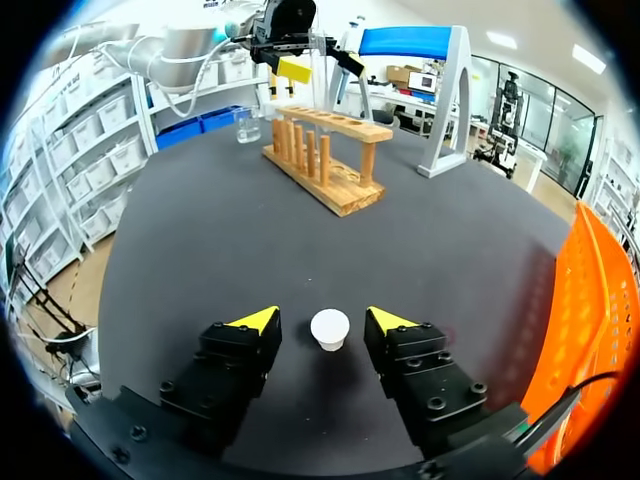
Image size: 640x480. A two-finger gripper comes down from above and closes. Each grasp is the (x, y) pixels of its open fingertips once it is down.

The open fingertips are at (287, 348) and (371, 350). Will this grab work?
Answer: Yes

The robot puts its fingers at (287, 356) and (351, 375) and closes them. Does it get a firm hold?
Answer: No

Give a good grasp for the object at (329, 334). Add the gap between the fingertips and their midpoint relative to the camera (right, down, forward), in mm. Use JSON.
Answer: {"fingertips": [[295, 336], [363, 336]], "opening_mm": 43, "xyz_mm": [3, 66, 123]}

